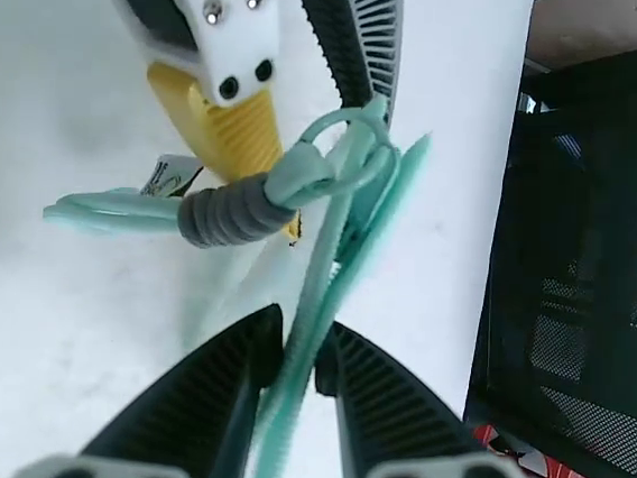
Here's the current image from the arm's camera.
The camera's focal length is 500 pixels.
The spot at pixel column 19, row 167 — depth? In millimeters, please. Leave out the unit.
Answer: 239
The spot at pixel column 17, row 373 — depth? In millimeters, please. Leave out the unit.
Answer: 252
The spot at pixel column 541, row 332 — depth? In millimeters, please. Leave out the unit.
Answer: 625
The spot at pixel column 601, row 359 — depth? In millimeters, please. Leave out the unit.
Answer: 547
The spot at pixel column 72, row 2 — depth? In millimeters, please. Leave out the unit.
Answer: 244
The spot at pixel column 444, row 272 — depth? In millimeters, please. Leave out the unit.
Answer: 500
